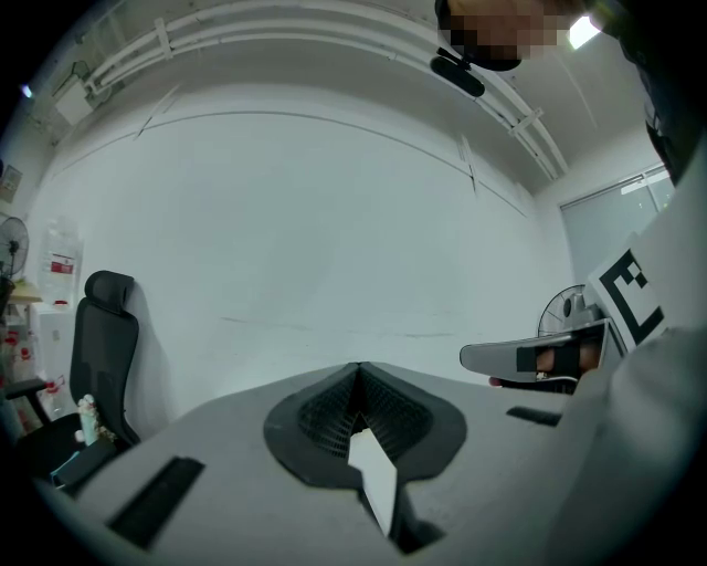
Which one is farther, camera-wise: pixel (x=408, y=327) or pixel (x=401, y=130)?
pixel (x=401, y=130)
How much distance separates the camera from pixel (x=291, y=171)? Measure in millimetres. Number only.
648
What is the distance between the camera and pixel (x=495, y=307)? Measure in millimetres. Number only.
886
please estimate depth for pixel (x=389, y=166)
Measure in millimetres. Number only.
784
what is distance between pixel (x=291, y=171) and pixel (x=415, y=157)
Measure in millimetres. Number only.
733
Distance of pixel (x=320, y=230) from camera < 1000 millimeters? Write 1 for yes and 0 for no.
1
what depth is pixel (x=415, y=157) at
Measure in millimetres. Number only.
846
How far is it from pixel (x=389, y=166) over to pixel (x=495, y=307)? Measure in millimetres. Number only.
1071
